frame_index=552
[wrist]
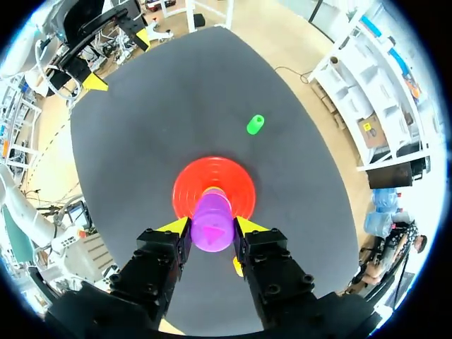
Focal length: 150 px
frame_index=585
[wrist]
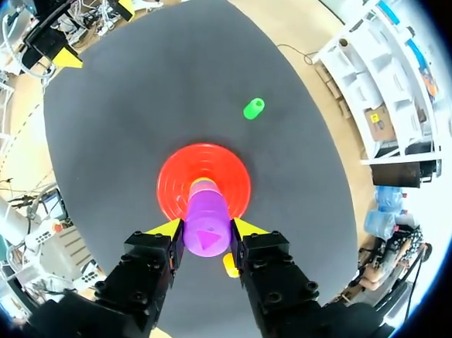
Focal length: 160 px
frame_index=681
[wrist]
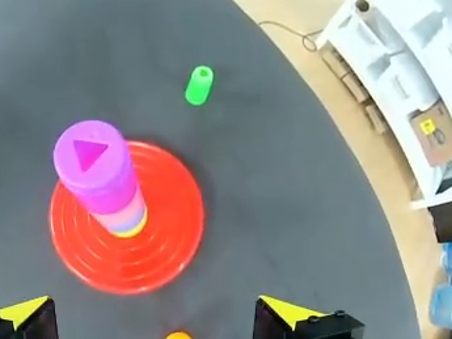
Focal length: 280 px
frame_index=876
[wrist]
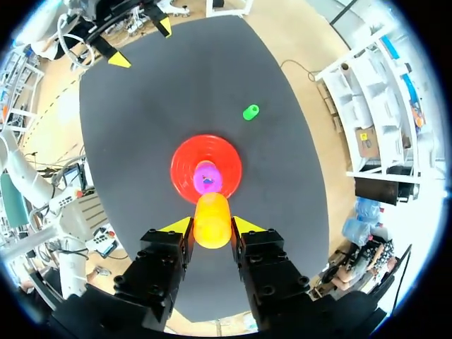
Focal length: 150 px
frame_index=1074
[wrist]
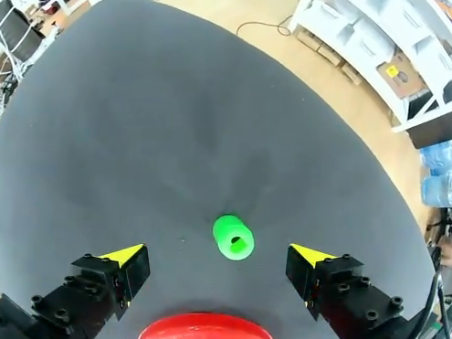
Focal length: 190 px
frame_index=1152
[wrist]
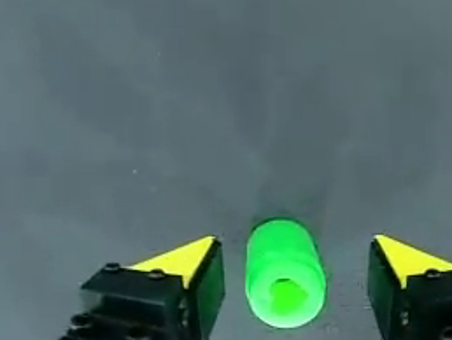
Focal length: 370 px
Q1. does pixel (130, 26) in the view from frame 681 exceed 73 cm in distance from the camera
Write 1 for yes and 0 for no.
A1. 0

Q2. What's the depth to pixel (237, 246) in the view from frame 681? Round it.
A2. about 32 cm

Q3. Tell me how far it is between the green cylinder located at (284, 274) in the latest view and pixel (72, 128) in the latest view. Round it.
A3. about 12 cm

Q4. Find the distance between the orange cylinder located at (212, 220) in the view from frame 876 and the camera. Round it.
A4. about 10 cm

